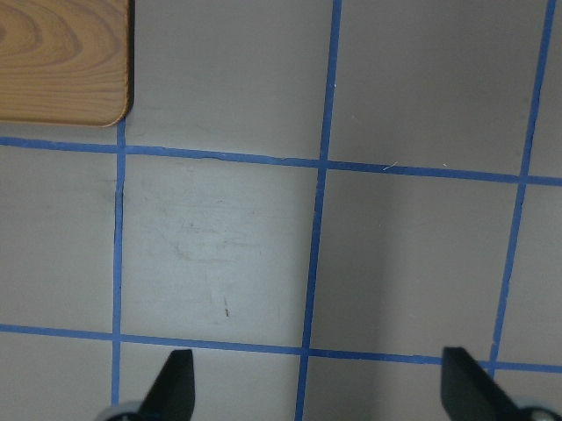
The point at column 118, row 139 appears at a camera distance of 0.483 meters.
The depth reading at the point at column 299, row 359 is 0.520 meters.
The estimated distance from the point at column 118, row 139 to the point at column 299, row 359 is 0.353 meters.
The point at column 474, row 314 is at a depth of 0.511 meters.
